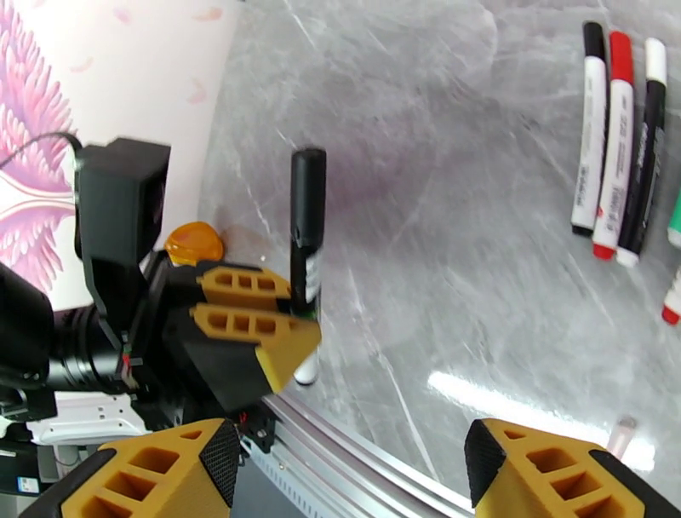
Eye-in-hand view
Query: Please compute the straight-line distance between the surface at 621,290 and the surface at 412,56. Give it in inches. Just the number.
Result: 9.8
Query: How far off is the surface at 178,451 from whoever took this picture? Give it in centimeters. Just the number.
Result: 6.7
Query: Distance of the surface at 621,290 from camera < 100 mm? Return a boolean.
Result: false
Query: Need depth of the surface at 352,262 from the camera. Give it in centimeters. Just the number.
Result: 32.4
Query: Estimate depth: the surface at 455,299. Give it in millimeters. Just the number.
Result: 246
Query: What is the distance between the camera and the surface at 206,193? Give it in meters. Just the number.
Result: 0.607
